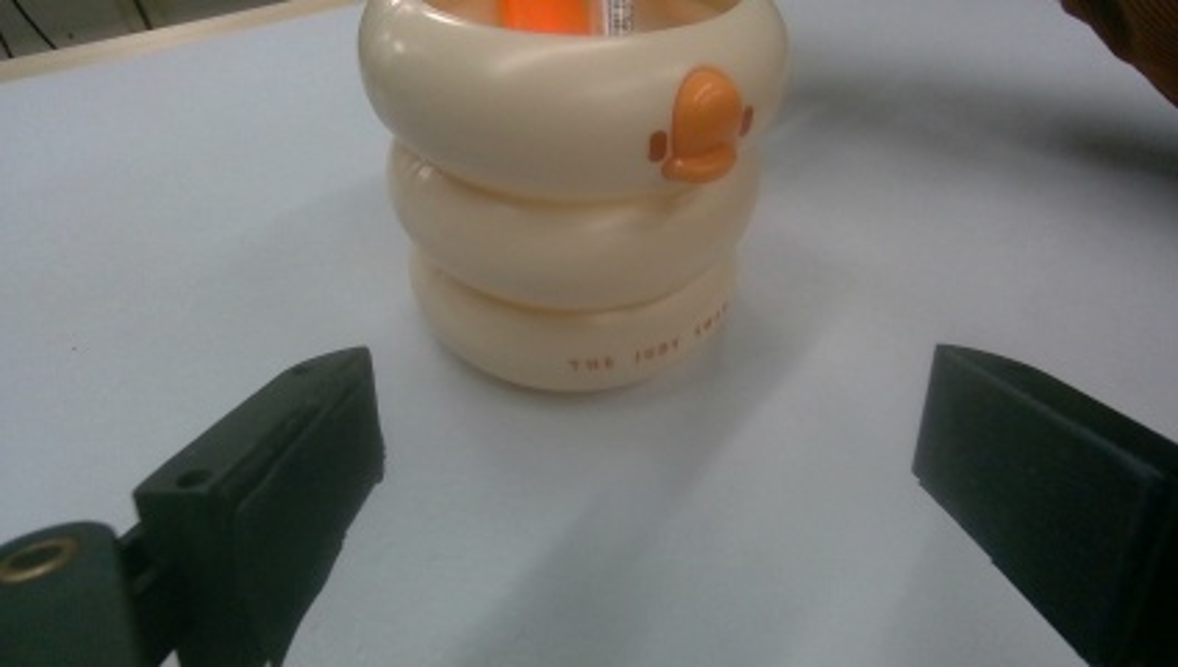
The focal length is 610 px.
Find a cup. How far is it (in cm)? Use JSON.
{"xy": [576, 182], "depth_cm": 11.9}
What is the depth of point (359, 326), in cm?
19.7
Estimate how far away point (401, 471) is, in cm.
16.1
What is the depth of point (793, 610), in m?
0.138
